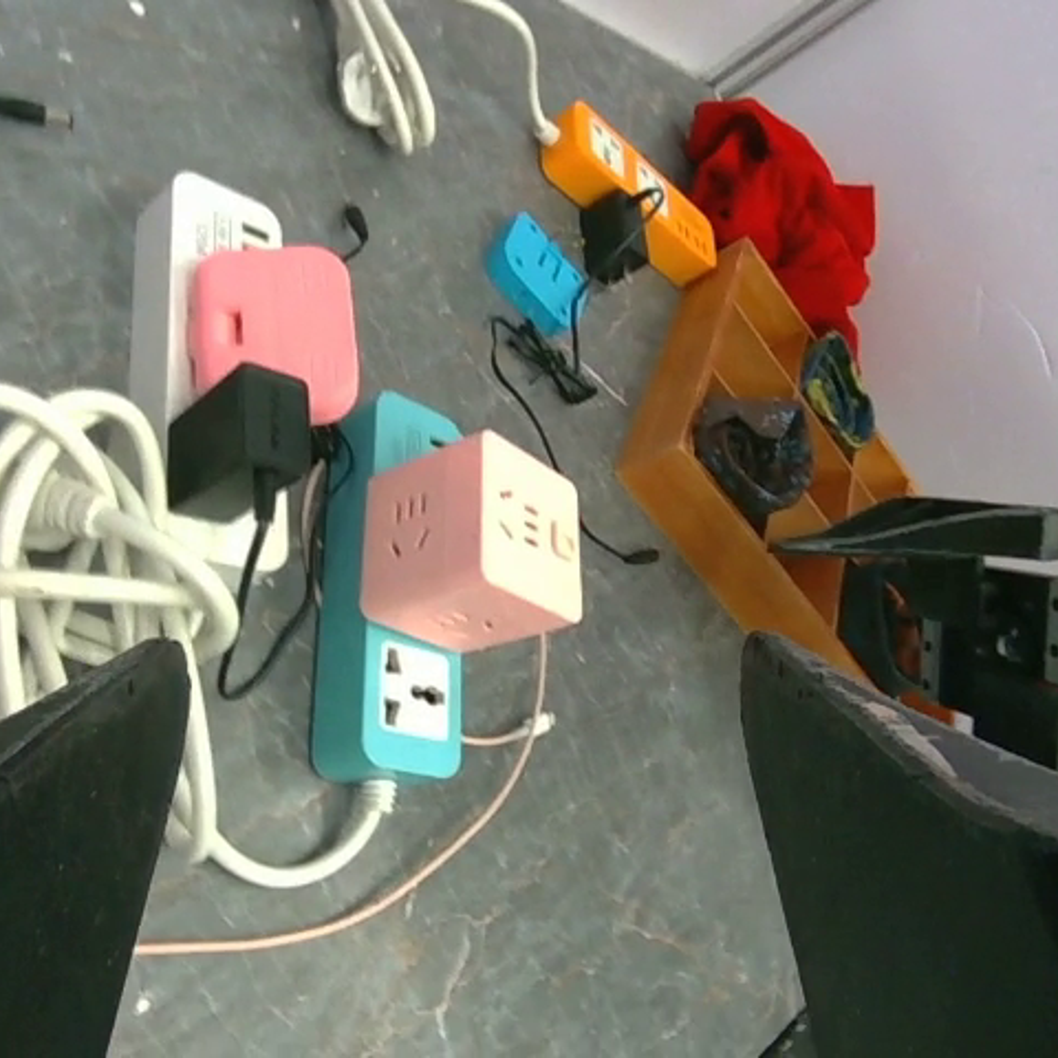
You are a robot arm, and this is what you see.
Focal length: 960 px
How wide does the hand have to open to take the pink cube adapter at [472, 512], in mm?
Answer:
Roughly 78 millimeters.
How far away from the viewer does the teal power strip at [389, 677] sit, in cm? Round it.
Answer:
The camera is 36 centimeters from the teal power strip at [389, 677].
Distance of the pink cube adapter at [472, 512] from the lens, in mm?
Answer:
It's roughly 326 millimeters from the lens.
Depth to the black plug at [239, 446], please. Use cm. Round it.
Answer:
29 centimeters.
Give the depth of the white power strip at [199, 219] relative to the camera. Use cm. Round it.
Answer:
Around 36 centimeters.
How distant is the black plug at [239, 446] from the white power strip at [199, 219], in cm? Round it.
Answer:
Best guess: 13 centimeters.
